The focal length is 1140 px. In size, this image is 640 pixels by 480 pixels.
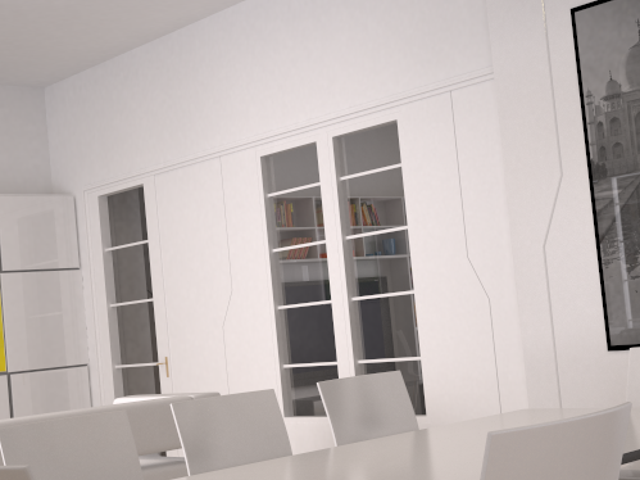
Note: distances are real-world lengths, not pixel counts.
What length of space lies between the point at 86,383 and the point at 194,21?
3299 mm

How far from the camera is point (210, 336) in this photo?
8548 millimetres

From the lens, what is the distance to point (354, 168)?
7420 mm

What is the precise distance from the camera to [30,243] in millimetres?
9621

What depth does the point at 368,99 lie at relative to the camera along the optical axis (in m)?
7.24

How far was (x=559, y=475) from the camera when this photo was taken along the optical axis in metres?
2.23

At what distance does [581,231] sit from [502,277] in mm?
730

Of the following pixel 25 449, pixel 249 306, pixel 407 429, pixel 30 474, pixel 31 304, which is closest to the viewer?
pixel 30 474

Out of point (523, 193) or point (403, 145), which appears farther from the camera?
point (403, 145)

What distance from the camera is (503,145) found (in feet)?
20.5

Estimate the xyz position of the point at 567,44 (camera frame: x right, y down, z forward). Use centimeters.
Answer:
(129, -102, 590)

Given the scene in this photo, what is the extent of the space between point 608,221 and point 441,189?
4.33ft

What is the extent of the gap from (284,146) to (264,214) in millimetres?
516

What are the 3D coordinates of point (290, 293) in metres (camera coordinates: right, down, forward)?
(-0.20, 0.37, 7.93)

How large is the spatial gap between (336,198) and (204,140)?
4.97 ft

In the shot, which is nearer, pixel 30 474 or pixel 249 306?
pixel 30 474

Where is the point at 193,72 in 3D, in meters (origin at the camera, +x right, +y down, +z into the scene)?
(-0.96, -1.26, 8.64)

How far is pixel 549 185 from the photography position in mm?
6007

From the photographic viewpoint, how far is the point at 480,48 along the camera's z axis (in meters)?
6.55

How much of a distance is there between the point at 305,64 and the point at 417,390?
232 centimetres

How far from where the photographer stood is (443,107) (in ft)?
22.2

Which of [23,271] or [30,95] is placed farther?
[30,95]

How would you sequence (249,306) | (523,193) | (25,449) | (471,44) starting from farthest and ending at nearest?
(249,306) → (471,44) → (523,193) → (25,449)
